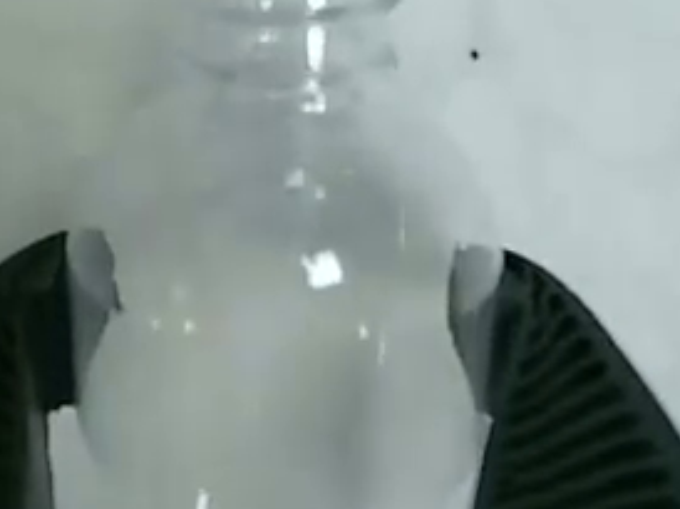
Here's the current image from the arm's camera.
Where along the depth axis is the point at <644, 445>, counting from the camera?
About 10.3 cm

does the point at <378, 117> sit closer to the lens than the point at <512, 480> does
No

Not the pixel distance, the real one: how far is the point at <204, 85> from the point at <512, 480>?
About 5.6 cm

ok so the point at <338, 276> and the point at <621, 373>, which one is further away from the camera in this shot
The point at <338, 276>

At what distance from the camera does the point at <222, 229> appear?
About 13.2 cm

